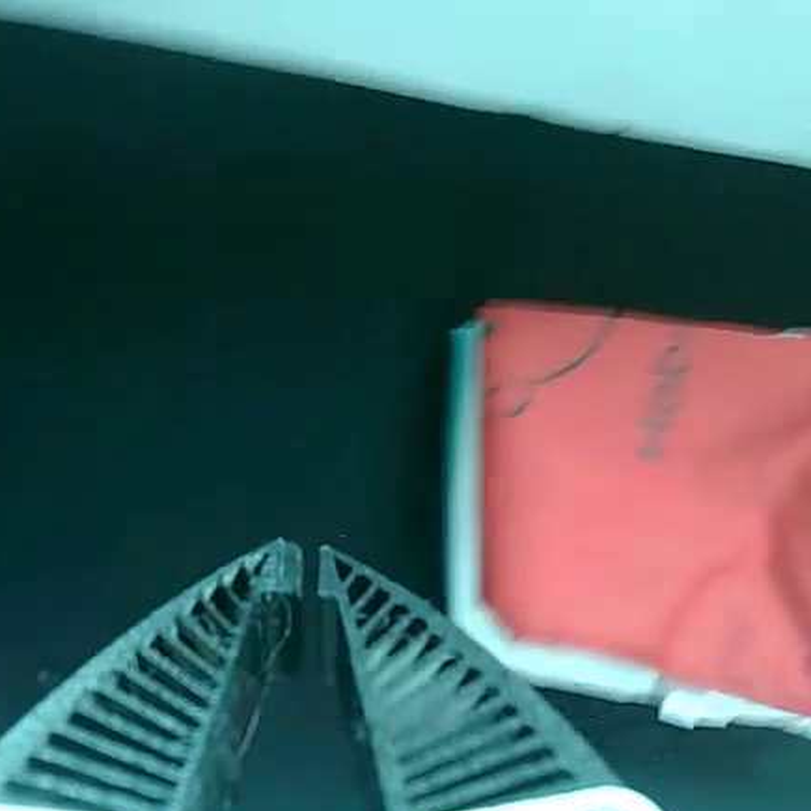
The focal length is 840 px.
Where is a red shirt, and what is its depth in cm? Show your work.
Position in the image: (709, 468)
Edges: (657, 705), (694, 323)
Apparent size = sqrt((694 - 657)^2 + (705 - 323)^2) = 384 px
Real size: about 15.4 cm
Distance = focal length * real size / apparent size = 840 * 15.4 / 384 = 33.7 cm
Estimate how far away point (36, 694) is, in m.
0.334
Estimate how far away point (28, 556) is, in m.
0.352
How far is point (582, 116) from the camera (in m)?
0.434
